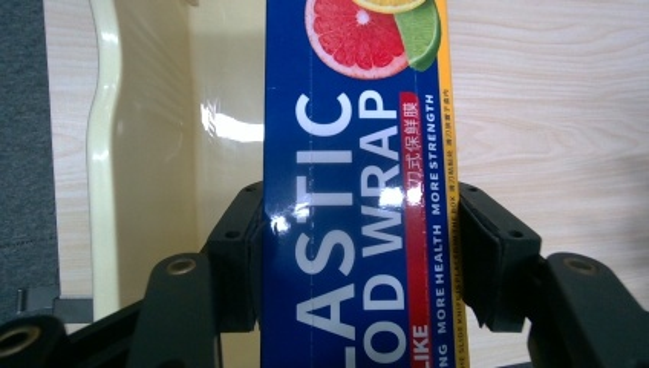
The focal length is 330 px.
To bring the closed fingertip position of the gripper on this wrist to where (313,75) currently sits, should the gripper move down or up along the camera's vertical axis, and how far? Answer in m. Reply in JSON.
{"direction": "up", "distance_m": 0.036}

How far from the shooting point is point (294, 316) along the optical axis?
0.081 m

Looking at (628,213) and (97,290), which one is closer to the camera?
(97,290)

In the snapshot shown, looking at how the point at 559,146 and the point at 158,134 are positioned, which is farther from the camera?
the point at 559,146

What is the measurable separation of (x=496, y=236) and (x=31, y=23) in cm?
119.7

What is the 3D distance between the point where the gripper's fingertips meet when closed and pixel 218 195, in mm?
204

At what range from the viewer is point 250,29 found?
295 mm

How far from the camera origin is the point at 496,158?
0.357 metres

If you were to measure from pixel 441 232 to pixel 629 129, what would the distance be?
45.8 cm

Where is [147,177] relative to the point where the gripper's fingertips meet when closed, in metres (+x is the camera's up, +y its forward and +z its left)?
(0.011, 0.066, 0.106)

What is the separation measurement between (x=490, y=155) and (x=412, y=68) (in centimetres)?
30.6

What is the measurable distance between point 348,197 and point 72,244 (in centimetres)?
29.4

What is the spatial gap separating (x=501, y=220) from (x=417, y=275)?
2.4 centimetres

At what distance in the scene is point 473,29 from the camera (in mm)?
346

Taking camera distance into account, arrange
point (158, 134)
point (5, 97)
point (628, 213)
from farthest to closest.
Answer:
point (5, 97) → point (628, 213) → point (158, 134)

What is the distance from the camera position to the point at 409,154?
0.286ft

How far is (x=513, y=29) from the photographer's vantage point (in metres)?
0.355

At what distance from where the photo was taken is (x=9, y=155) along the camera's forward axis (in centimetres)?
85.6

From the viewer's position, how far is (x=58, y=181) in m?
0.273

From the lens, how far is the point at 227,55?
0.291 metres

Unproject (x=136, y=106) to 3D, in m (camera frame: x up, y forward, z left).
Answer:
(0.040, 0.169, 0.096)

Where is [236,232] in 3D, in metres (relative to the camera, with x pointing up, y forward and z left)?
(-0.010, 0.072, 0.019)

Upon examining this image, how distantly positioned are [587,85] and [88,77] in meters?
0.508

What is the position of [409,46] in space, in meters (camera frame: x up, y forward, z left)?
(0.038, 0.091, -0.023)

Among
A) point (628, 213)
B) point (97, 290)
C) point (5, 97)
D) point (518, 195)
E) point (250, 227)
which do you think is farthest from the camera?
point (5, 97)

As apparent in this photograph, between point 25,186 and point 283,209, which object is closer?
point 283,209

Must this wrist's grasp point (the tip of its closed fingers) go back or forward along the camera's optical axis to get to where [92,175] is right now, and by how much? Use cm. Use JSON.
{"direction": "forward", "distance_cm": 2.2}
